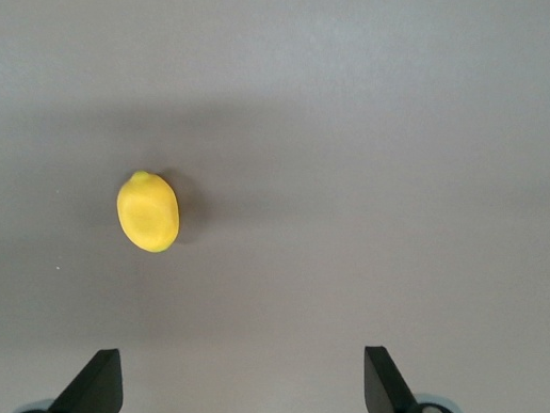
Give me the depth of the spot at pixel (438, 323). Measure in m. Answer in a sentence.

In camera coordinates, the spot at pixel (438, 323) has a depth of 0.534 metres.

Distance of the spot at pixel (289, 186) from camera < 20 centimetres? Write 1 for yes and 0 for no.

0

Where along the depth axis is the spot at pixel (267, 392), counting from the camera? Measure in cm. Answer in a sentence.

Relative to the camera, the spot at pixel (267, 392) sits at a depth of 56.1 centimetres.

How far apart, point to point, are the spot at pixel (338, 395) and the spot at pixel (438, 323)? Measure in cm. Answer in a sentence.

The straight-line distance between the spot at pixel (338, 395) and the spot at pixel (438, 323) is 16.7 centimetres.

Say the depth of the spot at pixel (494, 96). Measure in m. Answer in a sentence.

From the viewpoint of this photo, the spot at pixel (494, 96) is 0.451 metres away.

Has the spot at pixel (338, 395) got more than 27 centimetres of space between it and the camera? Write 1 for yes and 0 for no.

1

